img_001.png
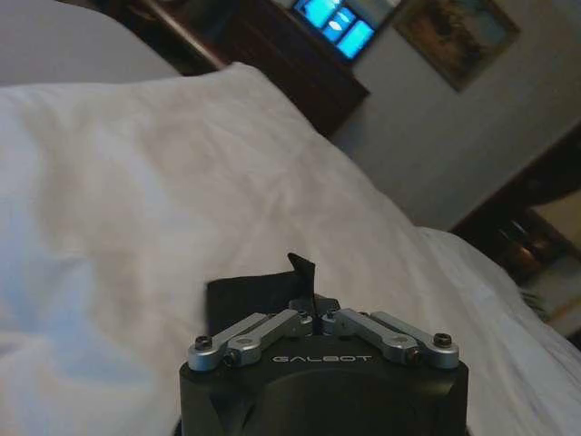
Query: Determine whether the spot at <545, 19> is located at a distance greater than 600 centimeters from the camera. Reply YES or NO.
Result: NO
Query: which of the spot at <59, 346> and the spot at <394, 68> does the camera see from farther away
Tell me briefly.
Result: The spot at <394, 68>.
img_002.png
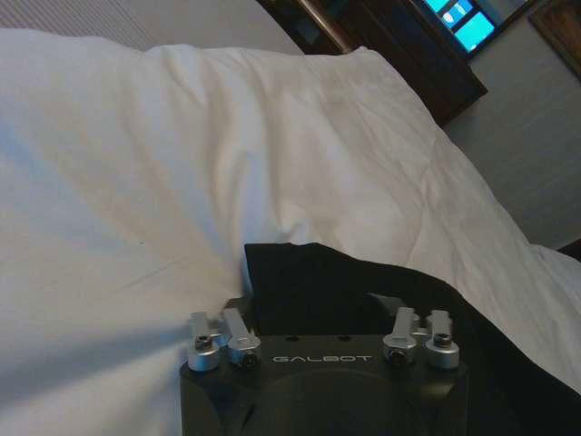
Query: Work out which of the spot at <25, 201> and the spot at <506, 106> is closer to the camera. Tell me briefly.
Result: The spot at <25, 201> is the nearer one.
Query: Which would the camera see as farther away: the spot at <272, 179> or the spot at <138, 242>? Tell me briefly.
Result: That would be the spot at <272, 179>.
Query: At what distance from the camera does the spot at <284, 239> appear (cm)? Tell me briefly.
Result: Around 23 centimeters.
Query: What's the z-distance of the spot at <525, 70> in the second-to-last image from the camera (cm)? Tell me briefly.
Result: I'd estimate 295 centimeters.
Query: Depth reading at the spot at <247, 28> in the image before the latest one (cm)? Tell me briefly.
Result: I'd say 260 centimeters.
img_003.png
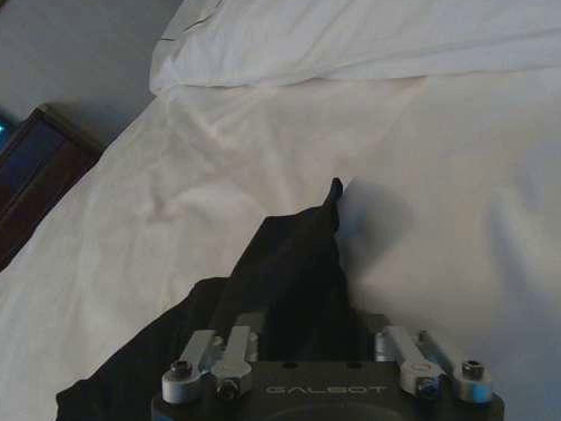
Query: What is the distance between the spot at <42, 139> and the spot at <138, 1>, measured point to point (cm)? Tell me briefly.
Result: ~119 centimeters
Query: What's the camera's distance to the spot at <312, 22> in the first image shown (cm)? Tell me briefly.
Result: Depth: 293 centimeters.
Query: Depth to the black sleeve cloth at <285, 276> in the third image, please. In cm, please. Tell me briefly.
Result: The camera is 24 centimeters from the black sleeve cloth at <285, 276> in the third image.
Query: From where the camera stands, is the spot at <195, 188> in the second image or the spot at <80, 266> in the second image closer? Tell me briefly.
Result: Going with the spot at <80, 266> in the second image.
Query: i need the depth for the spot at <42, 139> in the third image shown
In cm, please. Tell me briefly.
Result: I'd say 262 centimeters.
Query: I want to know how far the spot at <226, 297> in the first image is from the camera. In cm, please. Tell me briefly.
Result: 30 centimeters.
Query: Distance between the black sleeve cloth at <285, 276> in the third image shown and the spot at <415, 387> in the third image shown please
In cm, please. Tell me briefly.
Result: That's roughly 13 centimeters.
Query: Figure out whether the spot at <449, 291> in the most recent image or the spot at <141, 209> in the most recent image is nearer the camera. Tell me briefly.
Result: The closer one is the spot at <449, 291> in the most recent image.
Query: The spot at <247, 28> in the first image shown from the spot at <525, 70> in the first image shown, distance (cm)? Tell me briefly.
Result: Estimated: 230 centimeters.
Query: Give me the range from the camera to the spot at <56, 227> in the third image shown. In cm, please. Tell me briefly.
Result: It's about 107 centimeters away.
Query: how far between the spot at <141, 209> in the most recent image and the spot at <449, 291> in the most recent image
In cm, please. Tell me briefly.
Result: About 50 centimeters, straight-line.
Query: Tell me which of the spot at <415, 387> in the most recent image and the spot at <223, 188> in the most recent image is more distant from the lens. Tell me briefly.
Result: It's the spot at <223, 188> in the most recent image.
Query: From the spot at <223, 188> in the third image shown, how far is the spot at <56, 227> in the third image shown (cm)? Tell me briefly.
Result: That's roughly 76 centimeters.
